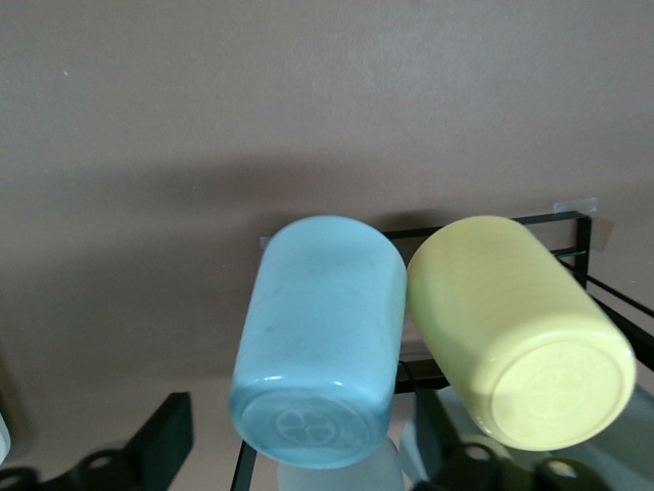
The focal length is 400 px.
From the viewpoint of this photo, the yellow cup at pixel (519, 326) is 13 centimeters away.
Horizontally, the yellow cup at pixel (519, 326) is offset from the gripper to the right.
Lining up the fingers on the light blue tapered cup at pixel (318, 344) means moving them 1 centimeter to the right and 3 centimeters up.
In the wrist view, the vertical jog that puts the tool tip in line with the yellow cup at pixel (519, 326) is 4 centimeters up.
